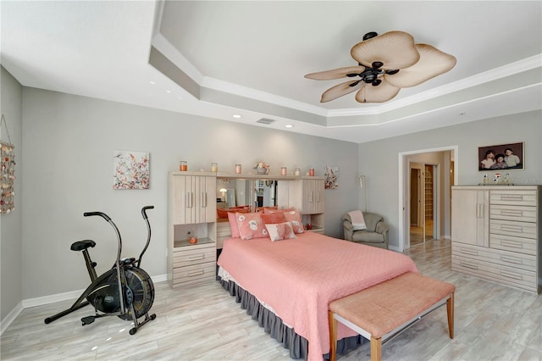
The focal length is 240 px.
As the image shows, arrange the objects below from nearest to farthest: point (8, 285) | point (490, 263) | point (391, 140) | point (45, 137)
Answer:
point (8, 285) < point (45, 137) < point (490, 263) < point (391, 140)

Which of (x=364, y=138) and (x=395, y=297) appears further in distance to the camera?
(x=364, y=138)

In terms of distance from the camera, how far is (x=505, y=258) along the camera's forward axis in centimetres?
358

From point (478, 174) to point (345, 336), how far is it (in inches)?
159

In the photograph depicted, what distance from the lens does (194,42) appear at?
2500mm

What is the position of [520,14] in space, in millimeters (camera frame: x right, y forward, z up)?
(2157, 2072, 1432)

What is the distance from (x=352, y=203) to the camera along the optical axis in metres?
6.08

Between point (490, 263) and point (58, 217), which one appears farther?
point (490, 263)

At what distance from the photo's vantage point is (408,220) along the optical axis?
5.64 m

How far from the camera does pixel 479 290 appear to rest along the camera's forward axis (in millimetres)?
3420

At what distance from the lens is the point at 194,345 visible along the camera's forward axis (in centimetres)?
221

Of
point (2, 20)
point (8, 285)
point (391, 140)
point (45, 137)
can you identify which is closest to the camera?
point (2, 20)

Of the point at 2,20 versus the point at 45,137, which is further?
the point at 45,137

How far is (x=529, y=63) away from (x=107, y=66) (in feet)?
15.3

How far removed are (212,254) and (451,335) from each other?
2960 mm

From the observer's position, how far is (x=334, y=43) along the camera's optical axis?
8.19ft

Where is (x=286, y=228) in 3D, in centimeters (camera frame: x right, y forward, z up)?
(24, 374, -75)

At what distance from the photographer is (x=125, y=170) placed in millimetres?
3402

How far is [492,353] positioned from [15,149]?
17.0ft

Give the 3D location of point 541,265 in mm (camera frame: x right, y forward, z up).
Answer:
(3987, 3531, -1254)

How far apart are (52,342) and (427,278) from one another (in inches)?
144

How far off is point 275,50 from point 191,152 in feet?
6.89

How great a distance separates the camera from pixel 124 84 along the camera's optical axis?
2816 millimetres
